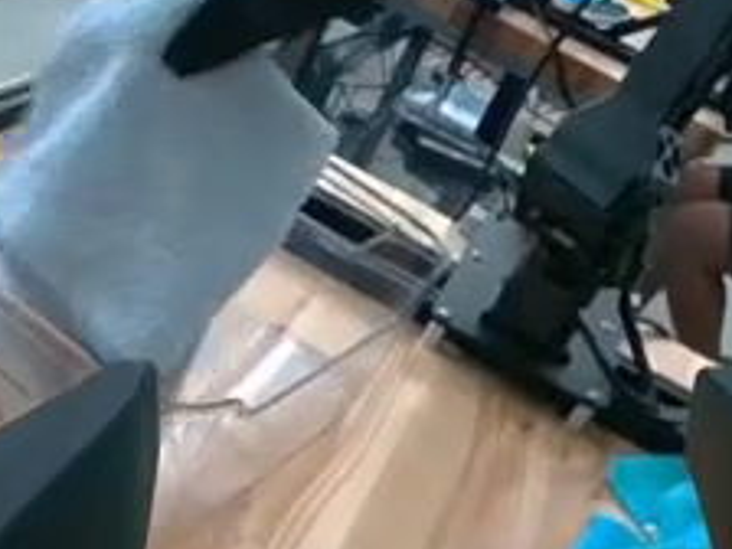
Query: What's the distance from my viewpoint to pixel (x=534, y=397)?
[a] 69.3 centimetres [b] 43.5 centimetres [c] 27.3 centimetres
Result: a
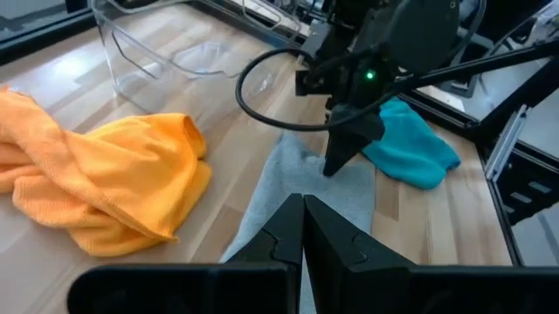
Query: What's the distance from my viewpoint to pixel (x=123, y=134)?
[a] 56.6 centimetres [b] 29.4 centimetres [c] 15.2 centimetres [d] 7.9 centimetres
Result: b
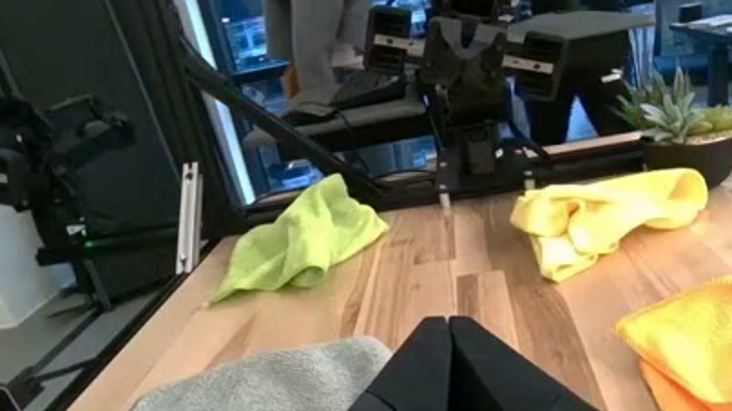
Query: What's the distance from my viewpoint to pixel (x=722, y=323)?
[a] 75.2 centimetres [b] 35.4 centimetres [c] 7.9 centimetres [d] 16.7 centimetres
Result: b
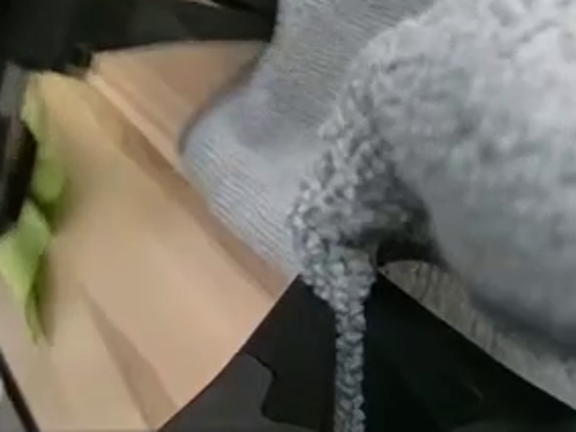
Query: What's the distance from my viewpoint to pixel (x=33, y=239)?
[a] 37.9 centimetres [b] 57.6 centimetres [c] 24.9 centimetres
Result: a
